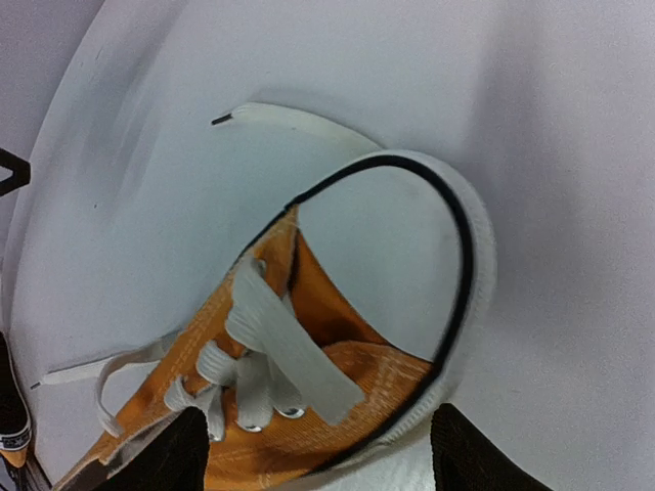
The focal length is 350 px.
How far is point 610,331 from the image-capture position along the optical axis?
93 mm

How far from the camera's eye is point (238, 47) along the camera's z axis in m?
0.21

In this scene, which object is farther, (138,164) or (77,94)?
(77,94)

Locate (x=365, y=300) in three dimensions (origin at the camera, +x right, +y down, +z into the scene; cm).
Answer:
(1.8, 2.1, 13.8)

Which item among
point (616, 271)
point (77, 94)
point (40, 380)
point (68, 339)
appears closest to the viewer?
point (616, 271)

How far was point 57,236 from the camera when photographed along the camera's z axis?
0.29 m

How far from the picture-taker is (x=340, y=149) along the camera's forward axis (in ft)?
0.51

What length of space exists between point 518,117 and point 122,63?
0.37 metres

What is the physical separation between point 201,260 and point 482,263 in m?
0.14

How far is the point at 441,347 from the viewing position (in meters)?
0.12

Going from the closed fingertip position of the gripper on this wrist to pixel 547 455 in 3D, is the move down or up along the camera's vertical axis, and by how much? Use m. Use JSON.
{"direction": "down", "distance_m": 0.025}

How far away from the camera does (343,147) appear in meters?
0.16

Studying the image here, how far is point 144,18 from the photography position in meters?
0.31

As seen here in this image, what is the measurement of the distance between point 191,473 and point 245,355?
4.3 cm

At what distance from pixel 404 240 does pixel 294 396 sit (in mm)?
71

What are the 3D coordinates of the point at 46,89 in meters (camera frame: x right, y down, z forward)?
(-0.458, -0.263, 0.426)

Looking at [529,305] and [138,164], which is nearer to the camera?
[529,305]

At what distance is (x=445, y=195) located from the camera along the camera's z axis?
0.425ft

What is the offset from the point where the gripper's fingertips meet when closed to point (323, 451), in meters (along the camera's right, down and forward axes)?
(-0.001, 0.020, 0.014)

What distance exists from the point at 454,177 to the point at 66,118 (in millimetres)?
473

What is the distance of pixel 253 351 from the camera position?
0.11 metres

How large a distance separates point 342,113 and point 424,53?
50mm

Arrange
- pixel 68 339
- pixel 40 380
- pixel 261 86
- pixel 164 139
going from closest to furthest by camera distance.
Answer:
pixel 261 86, pixel 164 139, pixel 68 339, pixel 40 380

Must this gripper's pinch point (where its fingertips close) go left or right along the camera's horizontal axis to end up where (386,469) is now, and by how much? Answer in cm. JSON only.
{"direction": "right", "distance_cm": 2.4}

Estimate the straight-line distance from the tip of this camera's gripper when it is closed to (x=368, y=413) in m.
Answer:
0.02

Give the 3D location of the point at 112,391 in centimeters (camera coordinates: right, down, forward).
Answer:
(-15.0, 10.4, 21.0)

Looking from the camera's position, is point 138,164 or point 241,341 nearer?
point 241,341
